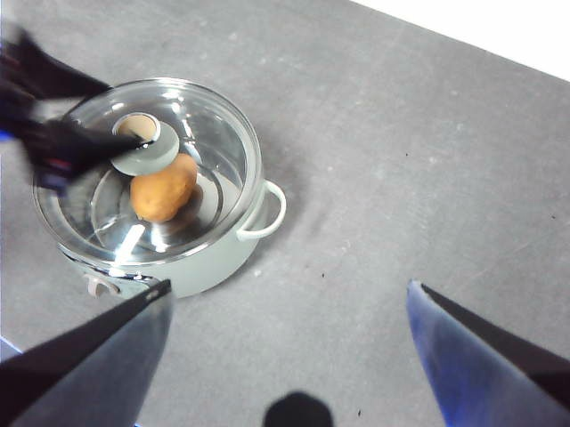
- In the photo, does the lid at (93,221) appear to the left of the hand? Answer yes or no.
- Yes
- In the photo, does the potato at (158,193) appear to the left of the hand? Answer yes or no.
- Yes
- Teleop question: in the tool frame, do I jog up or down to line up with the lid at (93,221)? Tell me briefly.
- It's down.
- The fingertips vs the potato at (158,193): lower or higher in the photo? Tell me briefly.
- The fingertips are lower in the photo.
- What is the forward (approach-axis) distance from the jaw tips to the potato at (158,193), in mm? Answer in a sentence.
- The approach depth from the fingertips to the potato at (158,193) is about 323 millimetres.
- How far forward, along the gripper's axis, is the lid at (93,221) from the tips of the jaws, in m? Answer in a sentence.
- Moving straight along its axis, the tool tip reaches the level of the lid at (93,221) after 0.340 metres.
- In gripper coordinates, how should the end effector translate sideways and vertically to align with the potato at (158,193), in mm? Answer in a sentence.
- It's 152 millimetres to the left and 74 millimetres down in the gripper's frame.
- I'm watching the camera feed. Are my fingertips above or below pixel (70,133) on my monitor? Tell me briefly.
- The fingertips appear below pixel (70,133) in the image.
